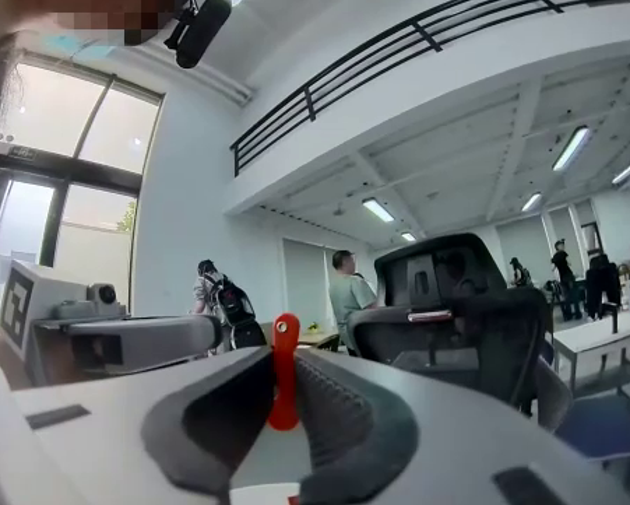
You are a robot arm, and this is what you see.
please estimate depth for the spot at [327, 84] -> 2.05 m
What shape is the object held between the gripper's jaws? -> It is long and narrow with rounded ends.
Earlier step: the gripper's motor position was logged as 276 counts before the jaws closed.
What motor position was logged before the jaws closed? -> The logged motor position was 276 counts.
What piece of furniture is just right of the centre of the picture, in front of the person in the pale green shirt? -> A black office chair
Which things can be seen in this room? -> In view are a gripper holding a red object, an office chair, tables, several people, tall windows, ceiling lights and a balcony railing.
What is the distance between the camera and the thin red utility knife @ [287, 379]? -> 0.10 m
